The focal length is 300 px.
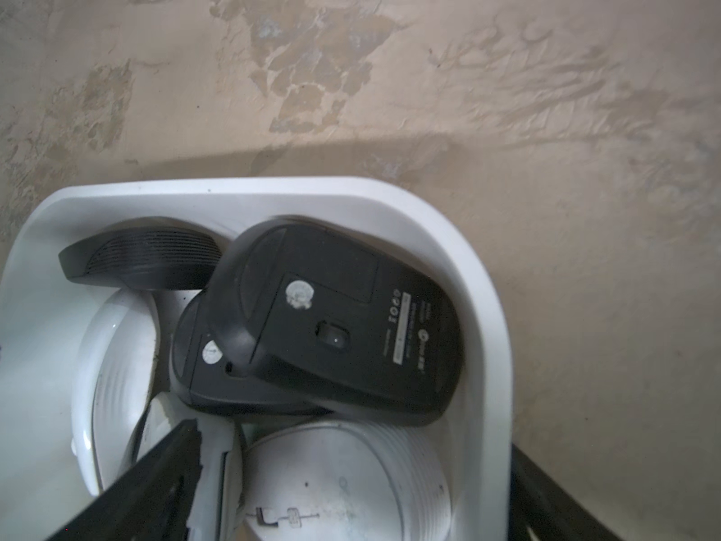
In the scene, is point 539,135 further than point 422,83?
No

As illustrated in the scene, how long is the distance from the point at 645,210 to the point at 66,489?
31.8 cm

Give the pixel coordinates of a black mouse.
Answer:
[327, 318]

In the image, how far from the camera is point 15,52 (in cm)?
33.4

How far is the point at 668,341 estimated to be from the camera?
122 millimetres

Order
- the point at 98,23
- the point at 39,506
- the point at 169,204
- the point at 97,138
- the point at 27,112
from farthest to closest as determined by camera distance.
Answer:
the point at 27,112
the point at 98,23
the point at 97,138
the point at 39,506
the point at 169,204

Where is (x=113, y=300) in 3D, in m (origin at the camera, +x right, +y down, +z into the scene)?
(-0.144, 0.016, 0.164)

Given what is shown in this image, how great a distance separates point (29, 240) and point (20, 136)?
0.27m

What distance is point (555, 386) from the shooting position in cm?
12.9

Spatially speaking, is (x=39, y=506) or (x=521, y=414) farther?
(x=39, y=506)

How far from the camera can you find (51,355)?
16.4 cm

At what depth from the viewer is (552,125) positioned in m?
0.14

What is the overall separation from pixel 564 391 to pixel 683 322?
4.6 centimetres

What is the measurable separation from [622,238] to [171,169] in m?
0.27

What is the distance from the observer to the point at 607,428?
12.3cm

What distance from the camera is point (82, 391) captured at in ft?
0.49

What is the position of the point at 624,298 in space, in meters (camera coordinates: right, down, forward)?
(0.101, 0.010, 0.127)

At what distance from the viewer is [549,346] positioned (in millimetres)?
132
